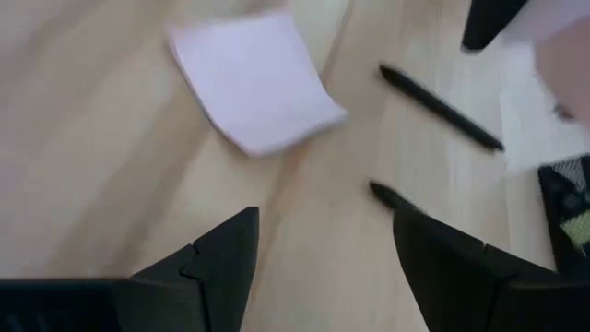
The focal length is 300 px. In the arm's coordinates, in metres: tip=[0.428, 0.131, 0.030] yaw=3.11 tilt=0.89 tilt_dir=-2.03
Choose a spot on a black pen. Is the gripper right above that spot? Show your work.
Black pen: at (394, 77)
Where the gripper would land: (281, 237)
Error right in the image ≈ 0.085 m
Error up in the image ≈ 0.125 m
Image right, in the arm's axes = (cos(yaw), sin(yaw)) = (cos(3.11), sin(3.11)) = (-1.000, 0.032)
Image up, in the arm's axes = (-sin(yaw), cos(yaw)) = (-0.032, -1.000)
Move = error right × image right + error up × image up = 0.085 × (-1.000, 0.032) + 0.125 × (-0.032, -1.000) = (-0.089, -0.122) m
Goal = tip + move = (0.428, 0.131) + (-0.089, -0.122) = (0.339, 0.009) m
Length of the move = √((-0.089)² + (-0.122)²) = 0.151 m
Lined up (within 0.02 m)? 0.151 ≥ 0.02, so no
